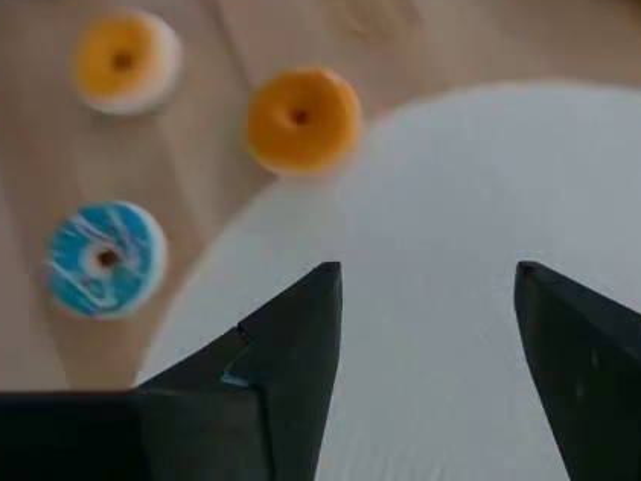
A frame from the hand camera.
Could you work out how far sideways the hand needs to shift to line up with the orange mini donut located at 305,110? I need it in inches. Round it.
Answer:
Left 2in
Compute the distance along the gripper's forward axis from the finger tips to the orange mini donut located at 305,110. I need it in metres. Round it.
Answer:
Around 0.11m
